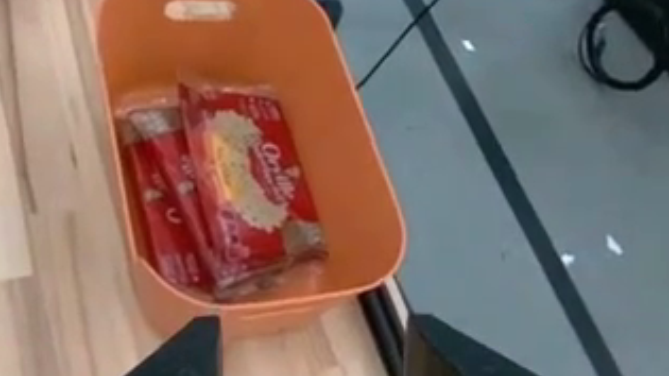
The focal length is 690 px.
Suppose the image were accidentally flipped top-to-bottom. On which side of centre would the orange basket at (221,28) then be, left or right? left
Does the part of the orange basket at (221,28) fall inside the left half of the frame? yes
